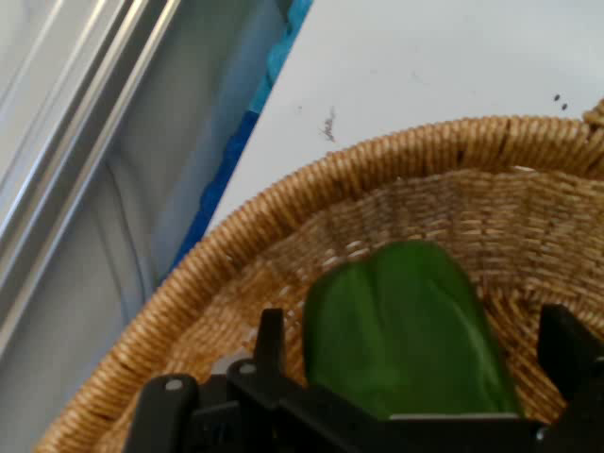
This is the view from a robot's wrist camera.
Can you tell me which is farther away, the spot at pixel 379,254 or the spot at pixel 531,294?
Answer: The spot at pixel 531,294
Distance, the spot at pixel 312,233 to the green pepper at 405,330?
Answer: 54 mm
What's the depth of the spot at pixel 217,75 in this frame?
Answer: 640 mm
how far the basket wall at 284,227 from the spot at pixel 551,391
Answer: 121 mm
